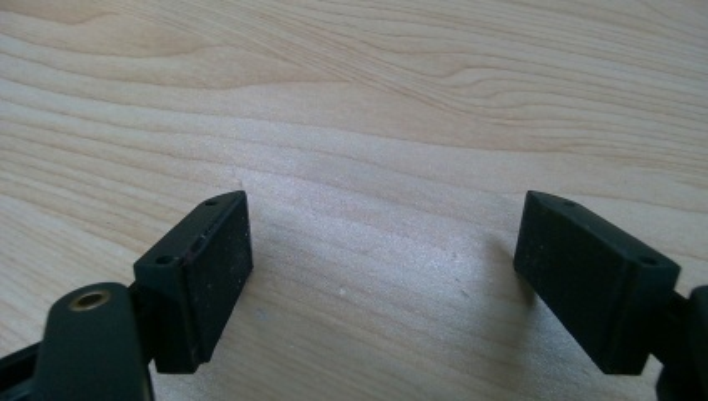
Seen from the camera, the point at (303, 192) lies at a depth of 11.4 centimetres.
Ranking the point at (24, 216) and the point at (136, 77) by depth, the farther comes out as the point at (136, 77).
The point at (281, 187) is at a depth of 11.5 centimetres.
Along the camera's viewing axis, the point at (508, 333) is 9.5 centimetres out.
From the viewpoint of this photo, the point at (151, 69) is 13.9 centimetres away.
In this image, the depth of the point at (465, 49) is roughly 14.3 centimetres.
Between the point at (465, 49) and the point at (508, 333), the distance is 10.7 centimetres.
